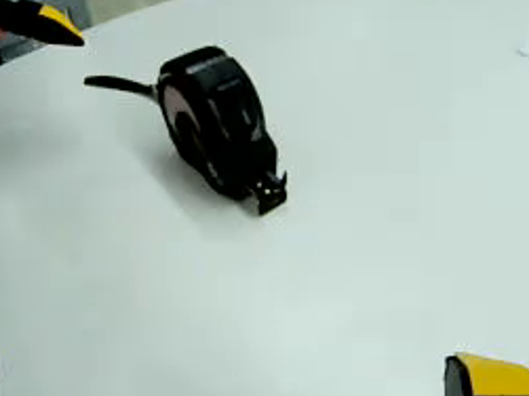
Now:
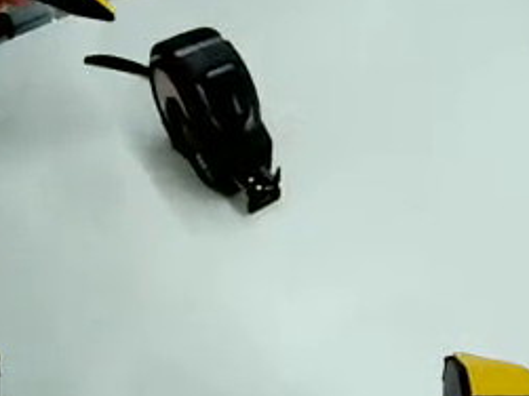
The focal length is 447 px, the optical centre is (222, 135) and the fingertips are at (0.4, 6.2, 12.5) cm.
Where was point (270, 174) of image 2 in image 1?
[277, 178]
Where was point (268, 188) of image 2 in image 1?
[276, 191]
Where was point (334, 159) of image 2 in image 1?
[330, 168]
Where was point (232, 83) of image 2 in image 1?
[240, 96]
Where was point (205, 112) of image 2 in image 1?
[216, 124]
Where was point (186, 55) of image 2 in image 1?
[196, 72]
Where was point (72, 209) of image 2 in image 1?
[88, 219]
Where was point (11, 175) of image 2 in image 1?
[20, 190]
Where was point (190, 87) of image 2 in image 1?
[202, 101]
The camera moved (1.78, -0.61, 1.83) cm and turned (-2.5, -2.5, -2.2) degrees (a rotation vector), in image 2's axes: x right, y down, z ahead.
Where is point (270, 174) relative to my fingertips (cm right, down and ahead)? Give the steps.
Same point in image 1: (277, 178)
Lens distortion: small
Without the rotation = (277, 178) rotated by (2.5, 2.5, 2.2) degrees = (295, 161)
Parallax in x = 295 − 270 = 25 px
Pixels from centre = 295 − 222 = 73 px
Depth = (focal length × move right − pixels from centre × move ahead) ÷ parallax = (447 × 1.78 − 73 × 1.83) ÷ 25 = (795.66 − 133.59) ÷ 25 = 662.07 ÷ 25 = 26.5 cm
Right of the camera = (x − centre x) × depth ÷ focal length = (270 − 222) × 26.5 ÷ 447 = 2.8 cm
Down from the camera = (y − centre y) × depth ÷ focal length = (174 − 135) × 26.5 ÷ 447 = 2.3 cm
Offset = (right, down, depth) − fingertips = (2.8, 2.3, 26.5) − (0.4, 6.2, 12.5) = (2.4, -3.9, 14.0) cm
Between the fingers? no
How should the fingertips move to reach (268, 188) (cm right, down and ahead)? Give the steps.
Same point in image 1: (276, 191)
Lens distortion: small
Without the rotation = (276, 191) rotated by (2.5, 2.5, 2.2) degrees = (294, 174)
Parallax in x = 294 − 268 = 26 px
Pixels from centre = 294 − 222 = 72 px
Depth = (focal length × move right − pixels from centre × move ahead) ÷ parallax = (447 × 1.78 − 72 × 1.83) ÷ 26 = (795.66 − 131.76) ÷ 26 = 663.9 ÷ 26 = 25.5 cm
Right of the camera = (x − centre x) × depth ÷ focal length = (268 − 222) × 25.5 ÷ 447 = 2.6 cm
Down from the camera = (y − centre y) × depth ÷ focal length = (188 − 135) × 25.5 ÷ 447 = 3.0 cm
Offset = (right, down, depth) − fingertips = (2.6, 3.0, 25.5) − (0.4, 6.2, 12.5) = (2.2, -3.2, 13.0) cm
Between the fingers? no
